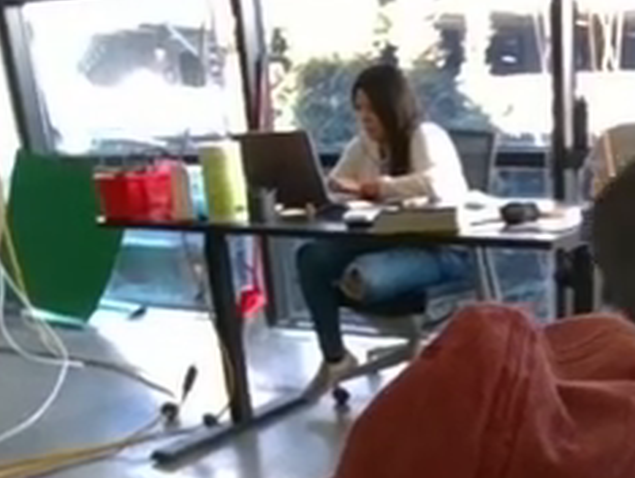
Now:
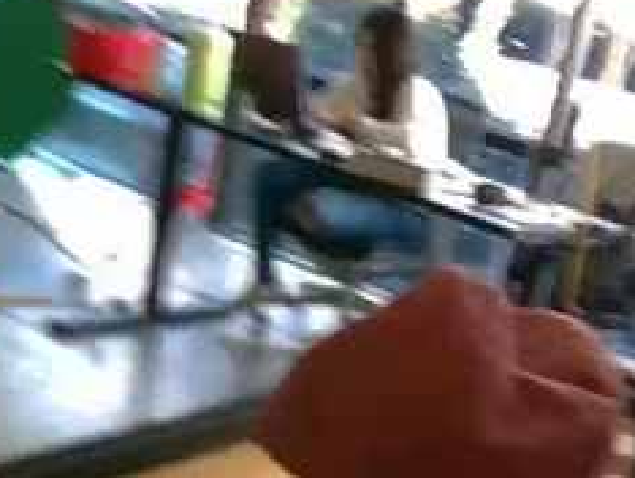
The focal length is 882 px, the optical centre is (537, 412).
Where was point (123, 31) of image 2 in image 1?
[142, 168]
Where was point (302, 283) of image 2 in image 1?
[370, 351]
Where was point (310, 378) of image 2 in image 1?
[365, 445]
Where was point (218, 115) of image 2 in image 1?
[245, 218]
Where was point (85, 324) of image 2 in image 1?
[185, 447]
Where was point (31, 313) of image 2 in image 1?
[136, 451]
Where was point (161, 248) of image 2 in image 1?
[233, 357]
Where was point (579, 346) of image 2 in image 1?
[622, 339]
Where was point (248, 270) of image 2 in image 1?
[317, 352]
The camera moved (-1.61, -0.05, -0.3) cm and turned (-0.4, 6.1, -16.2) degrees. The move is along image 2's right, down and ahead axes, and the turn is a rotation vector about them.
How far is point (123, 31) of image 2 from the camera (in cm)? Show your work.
Same point in image 1: (142, 168)
Lens distortion: small
With the camera's turn undone = (142, 168) rotated by (0.4, -6.1, 16.2) degrees = (115, 29)
Disparity in x = 115 - 123 = -8 px, too small to triangulate
Estimated depth: about 210.0 cm
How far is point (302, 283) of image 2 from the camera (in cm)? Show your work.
Same point in image 1: (370, 351)
Lens distortion: small
With the camera's turn undone = (370, 351) rotated by (0.4, -6.1, 16.2) degrees = (297, 285)
Disparity in x = 297 - 302 = -5 px, too small to triangulate
Estimated depth: about 308.0 cm
